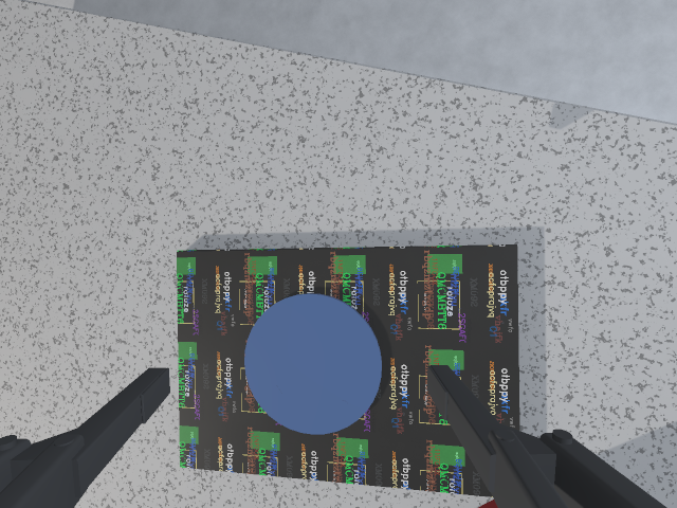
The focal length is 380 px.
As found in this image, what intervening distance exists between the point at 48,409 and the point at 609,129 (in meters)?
0.427

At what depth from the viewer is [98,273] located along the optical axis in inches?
10.93

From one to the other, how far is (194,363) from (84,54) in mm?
241

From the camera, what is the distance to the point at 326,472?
24.2 cm

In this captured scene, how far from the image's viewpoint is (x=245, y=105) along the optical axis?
26.0cm

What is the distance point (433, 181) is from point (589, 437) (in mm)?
177

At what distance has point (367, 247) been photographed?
23.8 cm

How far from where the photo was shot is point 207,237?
26.4 cm

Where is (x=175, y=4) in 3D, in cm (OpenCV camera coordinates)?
(-45.8, -69.7, 105.7)

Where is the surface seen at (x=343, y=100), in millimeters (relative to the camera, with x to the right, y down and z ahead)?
(3, -100, 249)

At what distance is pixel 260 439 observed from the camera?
0.248m

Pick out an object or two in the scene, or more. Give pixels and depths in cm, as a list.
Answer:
- book (409, 330): 23.3 cm
- coaster (313, 363): 23.8 cm

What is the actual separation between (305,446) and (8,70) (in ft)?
1.168

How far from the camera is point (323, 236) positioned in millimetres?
252

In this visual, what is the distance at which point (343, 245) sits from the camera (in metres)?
0.250
